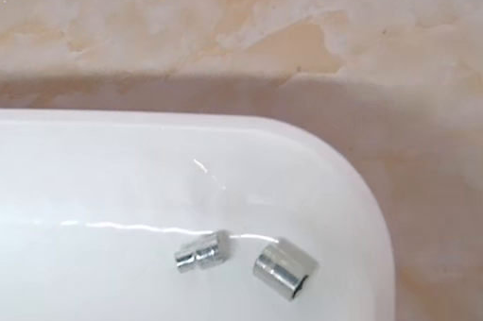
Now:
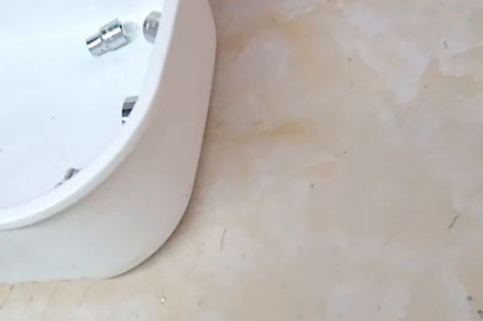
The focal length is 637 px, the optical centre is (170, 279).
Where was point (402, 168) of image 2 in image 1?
out of view
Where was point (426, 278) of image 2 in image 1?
out of view
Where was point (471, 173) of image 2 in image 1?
out of view
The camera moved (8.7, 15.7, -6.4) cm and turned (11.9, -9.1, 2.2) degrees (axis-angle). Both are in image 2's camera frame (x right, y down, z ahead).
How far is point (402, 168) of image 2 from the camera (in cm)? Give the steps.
Same point in image 1: out of view, so can't triangulate
Depth by eye ≈ 23.4 cm
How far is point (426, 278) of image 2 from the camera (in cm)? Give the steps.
Same point in image 1: out of view, so can't triangulate
Depth by eye ≈ 21.3 cm
